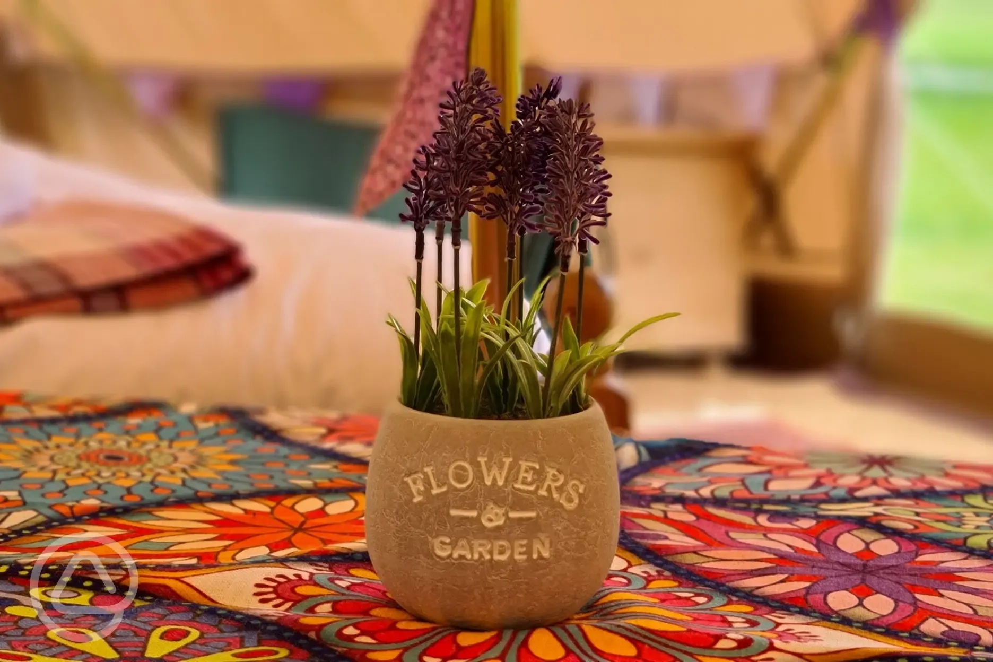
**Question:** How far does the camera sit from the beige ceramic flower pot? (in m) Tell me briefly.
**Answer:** Estimated at 0.685 meters.

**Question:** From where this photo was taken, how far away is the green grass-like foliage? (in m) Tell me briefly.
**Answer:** 0.705 meters.

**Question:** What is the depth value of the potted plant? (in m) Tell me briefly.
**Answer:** Maybe 0.717 meters.

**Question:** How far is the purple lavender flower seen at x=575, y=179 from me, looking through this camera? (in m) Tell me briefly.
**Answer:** About 0.693 meters from the camera.

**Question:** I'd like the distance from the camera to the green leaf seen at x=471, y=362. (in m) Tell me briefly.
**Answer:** Roughly 0.699 meters from the viewpoint.

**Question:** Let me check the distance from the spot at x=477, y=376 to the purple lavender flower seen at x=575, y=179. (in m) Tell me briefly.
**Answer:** Around 0.096 meters, point to point.

